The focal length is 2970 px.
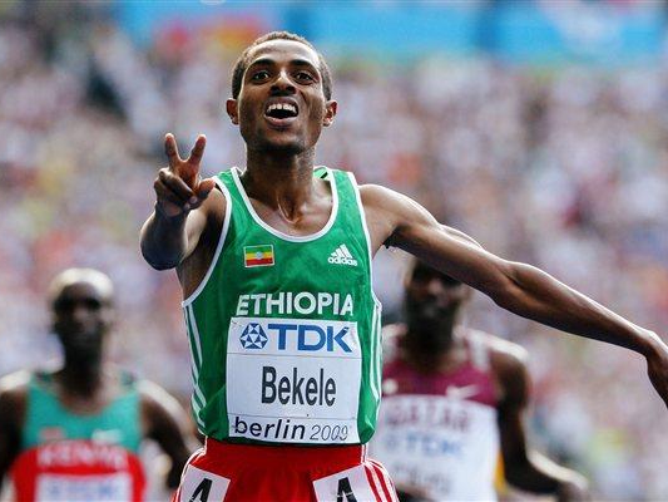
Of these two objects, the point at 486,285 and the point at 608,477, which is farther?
the point at 608,477

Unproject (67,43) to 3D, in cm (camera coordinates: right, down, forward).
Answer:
(-351, -273, 3910)

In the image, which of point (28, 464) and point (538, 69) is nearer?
point (28, 464)

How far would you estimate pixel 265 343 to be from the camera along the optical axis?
29.2 feet

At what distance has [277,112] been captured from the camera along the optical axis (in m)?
9.16

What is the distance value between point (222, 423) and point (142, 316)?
23.4 metres

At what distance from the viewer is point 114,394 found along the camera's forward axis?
16691 millimetres

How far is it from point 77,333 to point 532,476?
2738 millimetres

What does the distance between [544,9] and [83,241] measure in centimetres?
1564

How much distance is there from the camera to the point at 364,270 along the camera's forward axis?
30.2ft

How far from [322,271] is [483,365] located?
19.5 ft

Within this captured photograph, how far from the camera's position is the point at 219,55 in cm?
4132

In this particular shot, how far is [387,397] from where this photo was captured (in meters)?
14.7

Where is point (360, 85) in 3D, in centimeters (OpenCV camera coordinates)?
(38, -238, 4291)

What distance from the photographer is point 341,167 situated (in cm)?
3834

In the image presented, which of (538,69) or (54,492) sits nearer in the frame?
(54,492)

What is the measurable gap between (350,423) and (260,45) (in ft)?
4.16

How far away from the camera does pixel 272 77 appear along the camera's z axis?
924 cm

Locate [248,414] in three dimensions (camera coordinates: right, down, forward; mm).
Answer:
(-258, 494, 8977)

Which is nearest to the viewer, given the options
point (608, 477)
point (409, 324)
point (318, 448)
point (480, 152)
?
point (318, 448)

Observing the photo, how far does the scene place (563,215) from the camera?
4005cm

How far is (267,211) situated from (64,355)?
7418 millimetres

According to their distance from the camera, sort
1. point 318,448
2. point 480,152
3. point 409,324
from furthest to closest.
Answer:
point 480,152 → point 409,324 → point 318,448
